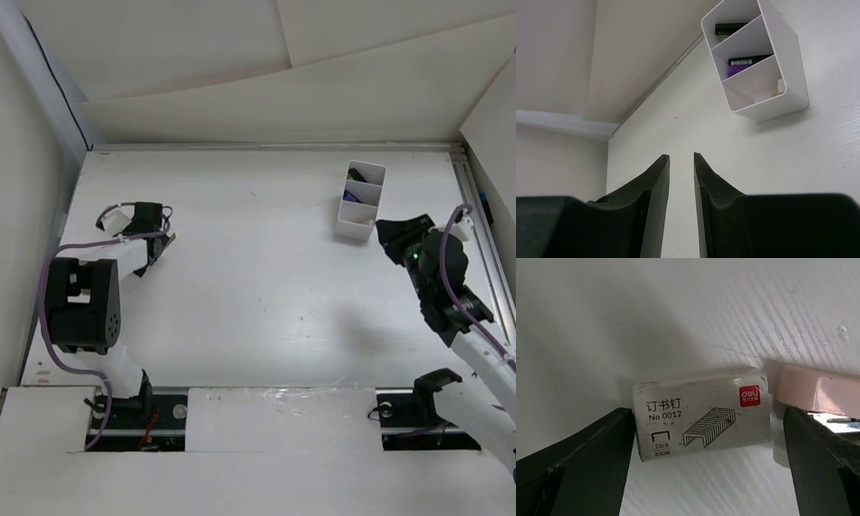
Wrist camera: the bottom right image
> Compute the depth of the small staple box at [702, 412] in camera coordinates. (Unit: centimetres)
14.3
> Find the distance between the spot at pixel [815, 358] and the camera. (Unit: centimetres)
16.1
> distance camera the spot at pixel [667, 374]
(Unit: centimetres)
15.4
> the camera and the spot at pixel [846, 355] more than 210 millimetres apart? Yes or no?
No.
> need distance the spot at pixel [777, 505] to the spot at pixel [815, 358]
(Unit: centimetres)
7.3
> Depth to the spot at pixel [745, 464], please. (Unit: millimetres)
167
